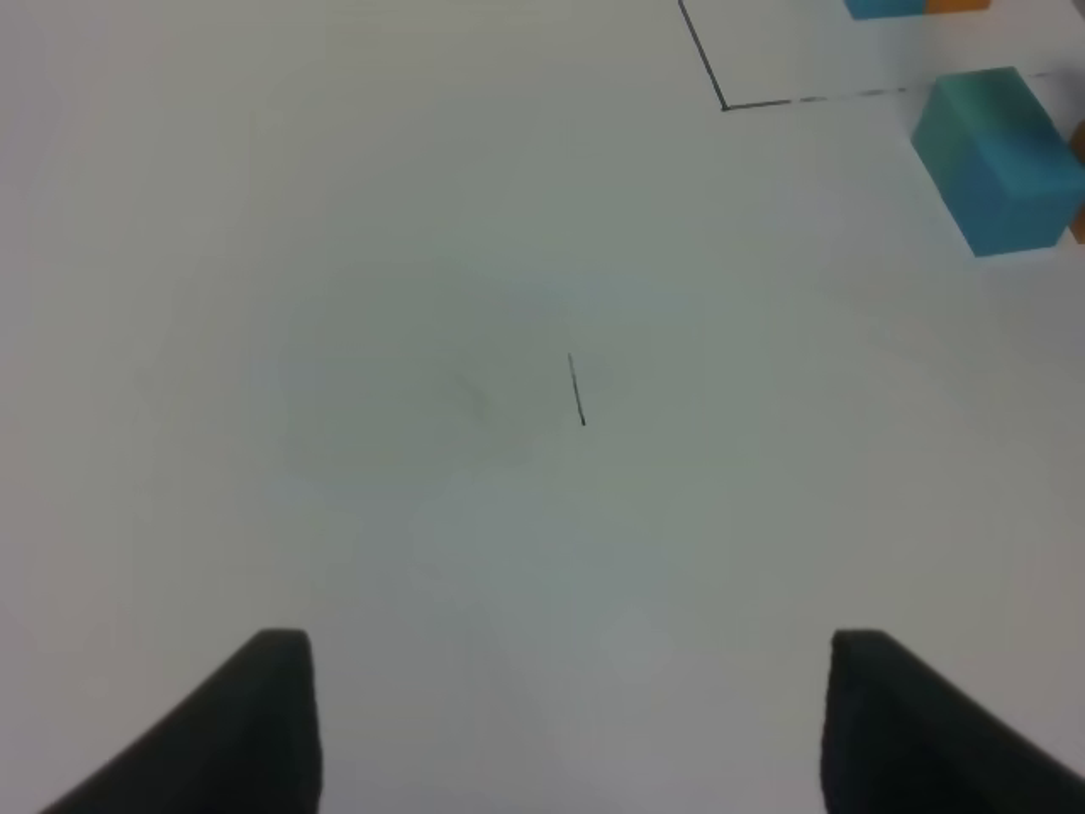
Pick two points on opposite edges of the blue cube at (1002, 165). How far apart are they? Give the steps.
Real size ≈ 8.3 cm
Opposite edges: (952, 77), (1048, 245)
Size in pixels = √((1048 − 952)² + (245 − 77)²) = 193 px
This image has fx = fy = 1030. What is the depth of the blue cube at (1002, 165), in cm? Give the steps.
Depth = focal length × real size / size in pixels = 1030 × 8.3 / 193 = 44.3 cm
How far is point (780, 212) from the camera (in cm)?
45.7
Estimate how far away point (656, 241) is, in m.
0.447
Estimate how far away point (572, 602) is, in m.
0.356
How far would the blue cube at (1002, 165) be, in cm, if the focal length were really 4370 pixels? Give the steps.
Depth = focal length × real size / size in pixels = 4370 × 8.3 / 193 = 187.9 cm
